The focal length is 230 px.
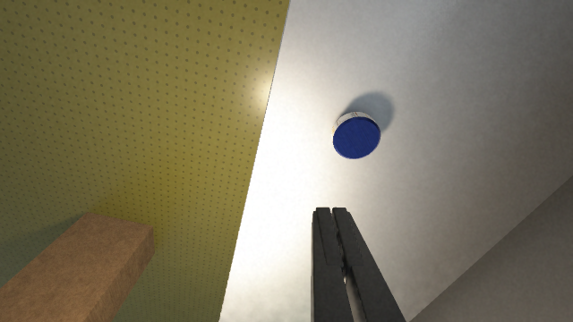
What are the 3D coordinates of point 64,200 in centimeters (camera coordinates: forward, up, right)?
(178.4, -31.2, -173.3)

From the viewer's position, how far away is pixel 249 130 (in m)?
1.403

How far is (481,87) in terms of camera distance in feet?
1.269

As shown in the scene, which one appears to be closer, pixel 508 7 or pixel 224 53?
pixel 508 7

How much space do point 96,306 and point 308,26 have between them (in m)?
1.876

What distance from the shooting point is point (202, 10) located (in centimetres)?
109.5

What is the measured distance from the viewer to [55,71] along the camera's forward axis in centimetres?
127.6

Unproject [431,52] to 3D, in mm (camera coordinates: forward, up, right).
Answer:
(364, 173, 232)

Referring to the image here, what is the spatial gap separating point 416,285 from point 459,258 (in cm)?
15.2

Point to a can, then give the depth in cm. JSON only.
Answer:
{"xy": [355, 135], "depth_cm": 40.5}

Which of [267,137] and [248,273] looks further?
[248,273]

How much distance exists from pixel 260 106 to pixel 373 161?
96.8 centimetres

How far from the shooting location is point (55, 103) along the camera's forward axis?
1374 millimetres

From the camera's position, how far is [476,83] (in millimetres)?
384

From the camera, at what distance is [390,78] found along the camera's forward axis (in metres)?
0.387

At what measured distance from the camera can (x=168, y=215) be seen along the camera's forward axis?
1.810m

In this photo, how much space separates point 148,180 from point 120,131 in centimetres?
38.0

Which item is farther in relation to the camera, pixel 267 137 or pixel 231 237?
pixel 231 237
